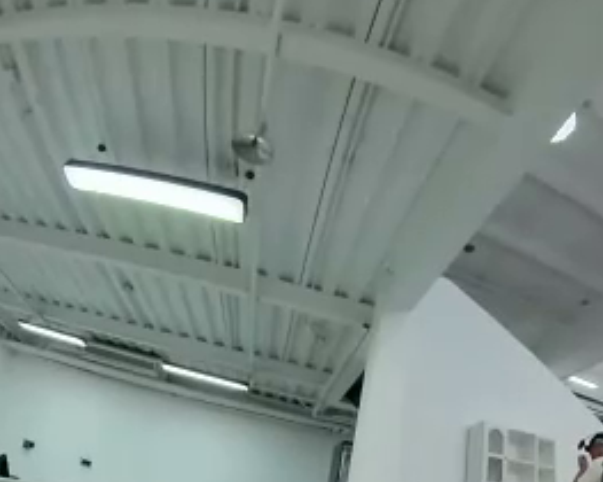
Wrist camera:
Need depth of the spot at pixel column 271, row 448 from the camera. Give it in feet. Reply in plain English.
The spot at pixel column 271, row 448 sits about 15 ft away.
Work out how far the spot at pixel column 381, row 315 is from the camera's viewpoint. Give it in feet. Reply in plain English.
The depth is 8 ft.
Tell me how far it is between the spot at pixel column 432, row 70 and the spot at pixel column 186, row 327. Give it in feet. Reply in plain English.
Looks like 12 ft.
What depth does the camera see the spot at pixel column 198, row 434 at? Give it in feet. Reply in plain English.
I'd estimate 15 ft.
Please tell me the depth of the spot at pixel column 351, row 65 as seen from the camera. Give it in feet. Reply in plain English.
Depth: 5 ft.
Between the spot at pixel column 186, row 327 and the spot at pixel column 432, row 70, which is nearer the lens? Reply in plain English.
The nearer one is the spot at pixel column 432, row 70.
